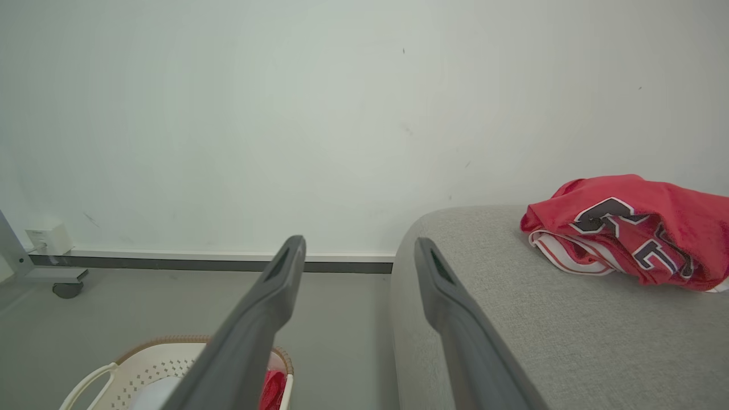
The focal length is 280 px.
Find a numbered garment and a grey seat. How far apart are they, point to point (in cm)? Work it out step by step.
Numbered garment: at (626, 224), depth ≈ 25.2 cm
Grey seat: at (618, 343), depth ≈ 22.8 cm
Gap in the image plane ≈ 10.8 cm
Depth gap = 25.2 − 22.8 = 2.4 cm
Total distance = √(gap in the image plane² + depth gap²) = √(10.8² + 2.4²) = 11.1 cm
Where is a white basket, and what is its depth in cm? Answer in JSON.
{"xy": [160, 359], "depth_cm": 47.9}
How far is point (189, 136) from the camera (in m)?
0.670
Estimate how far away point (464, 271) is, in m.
0.347
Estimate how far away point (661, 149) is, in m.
0.651
